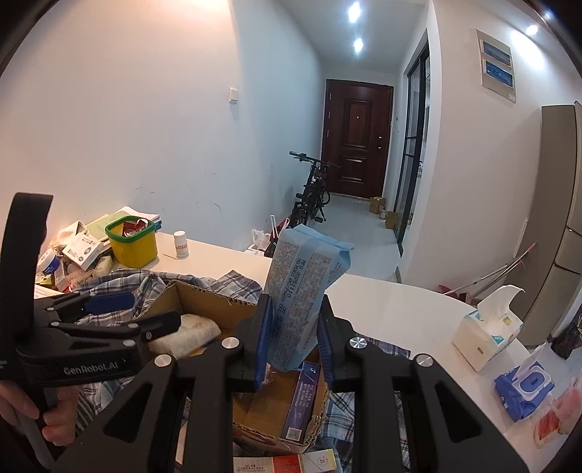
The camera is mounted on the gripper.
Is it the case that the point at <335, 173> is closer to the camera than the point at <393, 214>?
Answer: nope
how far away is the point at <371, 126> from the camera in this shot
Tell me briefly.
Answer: The point at <371, 126> lies at roughly 3.35 metres from the camera.
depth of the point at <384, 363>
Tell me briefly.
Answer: Measured from the camera, the point at <384, 363> is 0.06 metres away.
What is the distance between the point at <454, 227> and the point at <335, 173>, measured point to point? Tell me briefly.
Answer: Measured in 3D, the distance from the point at <454, 227> to the point at <335, 173> is 2.95 metres.
